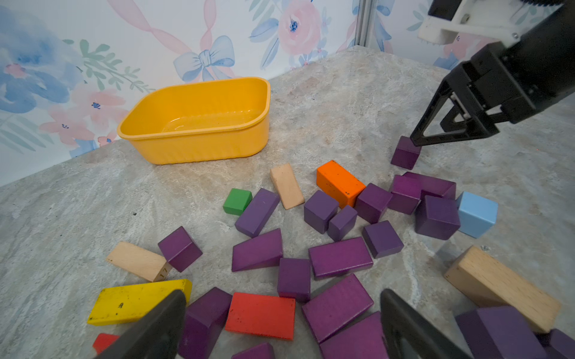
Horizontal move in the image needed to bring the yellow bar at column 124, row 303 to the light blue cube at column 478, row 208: right.
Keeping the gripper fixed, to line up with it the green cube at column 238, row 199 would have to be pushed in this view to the right.
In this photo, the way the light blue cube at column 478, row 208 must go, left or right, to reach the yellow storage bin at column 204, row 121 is left.
